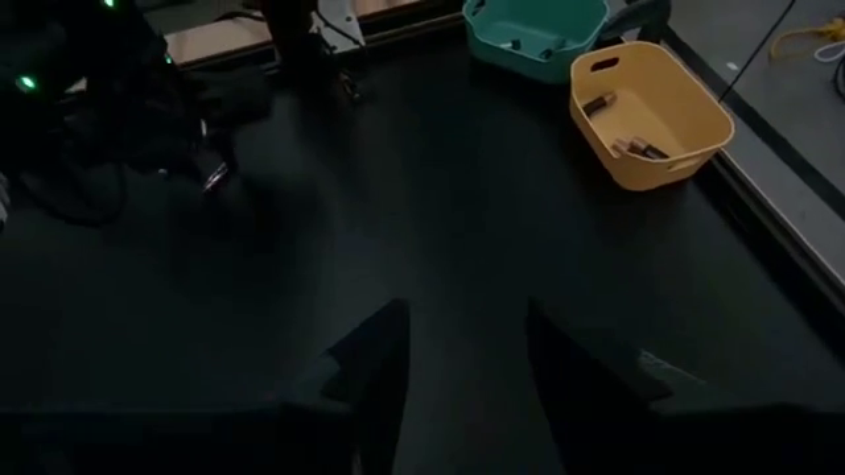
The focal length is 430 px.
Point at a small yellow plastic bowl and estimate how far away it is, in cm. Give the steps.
Location: (650, 114)
Opposite edges: (594, 50), (693, 173)
Size in pixels = √((693 - 594)² + (173 - 50)²) = 158 px
Physical size ≈ 16.3 cm
Distance from the camera = focal length · physical size / size in pixels = 430 · 16.3 / 158 = 44.4 cm
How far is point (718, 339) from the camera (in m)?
0.346
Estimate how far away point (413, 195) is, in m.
0.444
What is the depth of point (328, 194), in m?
0.454
